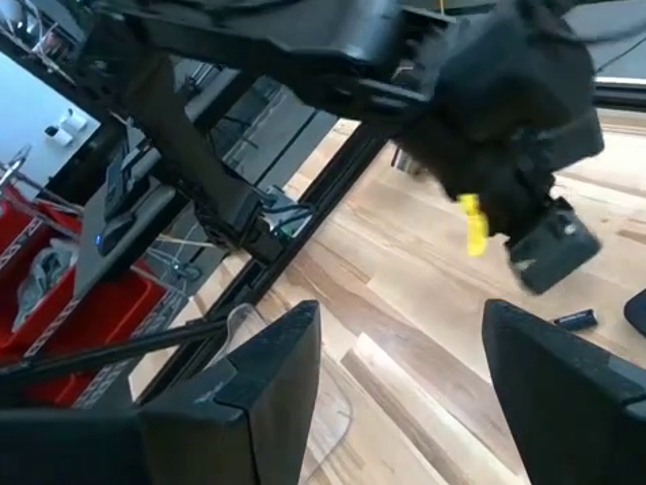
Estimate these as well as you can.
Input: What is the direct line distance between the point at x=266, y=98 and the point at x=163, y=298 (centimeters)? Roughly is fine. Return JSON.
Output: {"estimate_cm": 195}
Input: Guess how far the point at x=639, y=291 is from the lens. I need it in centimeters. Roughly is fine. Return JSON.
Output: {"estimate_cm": 34}
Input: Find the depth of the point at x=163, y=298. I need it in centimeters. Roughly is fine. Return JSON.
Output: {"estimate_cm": 239}
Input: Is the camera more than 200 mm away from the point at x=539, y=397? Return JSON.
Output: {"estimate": false}
